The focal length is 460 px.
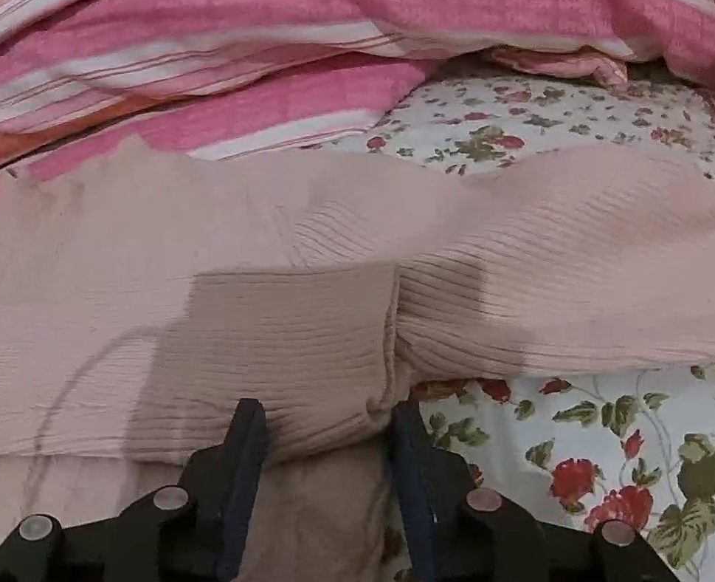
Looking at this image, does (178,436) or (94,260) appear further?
(94,260)

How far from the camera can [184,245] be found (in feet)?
0.672

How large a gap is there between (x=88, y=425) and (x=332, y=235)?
0.122 metres

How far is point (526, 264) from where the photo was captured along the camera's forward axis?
148 millimetres

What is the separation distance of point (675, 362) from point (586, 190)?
6.9 centimetres

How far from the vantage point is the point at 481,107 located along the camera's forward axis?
0.940 feet

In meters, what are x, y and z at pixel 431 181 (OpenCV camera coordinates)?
(0.036, -0.052, 0.212)

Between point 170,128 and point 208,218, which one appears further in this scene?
point 170,128

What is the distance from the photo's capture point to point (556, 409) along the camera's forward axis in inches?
4.80

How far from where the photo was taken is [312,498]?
0.107 meters

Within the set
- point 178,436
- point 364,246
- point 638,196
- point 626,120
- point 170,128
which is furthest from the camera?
point 170,128

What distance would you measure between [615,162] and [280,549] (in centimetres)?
17.2

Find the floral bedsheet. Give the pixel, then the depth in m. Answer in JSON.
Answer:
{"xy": [650, 461], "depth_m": 0.102}

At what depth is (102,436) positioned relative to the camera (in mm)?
123

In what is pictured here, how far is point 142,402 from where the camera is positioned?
5.20 inches

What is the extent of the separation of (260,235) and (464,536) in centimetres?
16.2

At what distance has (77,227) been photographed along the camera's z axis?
0.767 ft

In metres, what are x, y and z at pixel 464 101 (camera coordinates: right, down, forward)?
(0.077, -0.133, 0.295)
